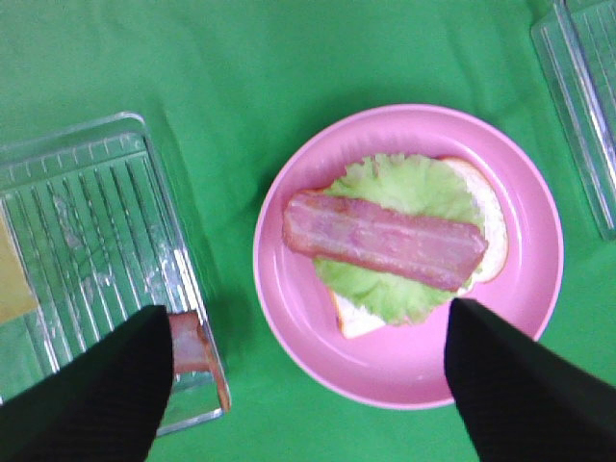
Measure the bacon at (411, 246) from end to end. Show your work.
Physical size ≈ 13.3 cm
Endpoints: (284, 218), (480, 262)
Size in pixels = √((480 - 284)² + (262 - 218)²) = 201 px
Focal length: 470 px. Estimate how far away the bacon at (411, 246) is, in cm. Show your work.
Distance from the camera = focal length × physical size / size in pixels = 470 × 13.3 / 201 = 31.1 cm
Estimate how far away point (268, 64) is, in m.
0.340
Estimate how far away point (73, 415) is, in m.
0.073
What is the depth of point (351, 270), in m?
0.319
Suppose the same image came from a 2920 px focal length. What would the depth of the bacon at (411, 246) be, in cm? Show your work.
Distance from the camera = focal length × physical size / size in pixels = 2920 × 13.3 / 201 = 193.2 cm
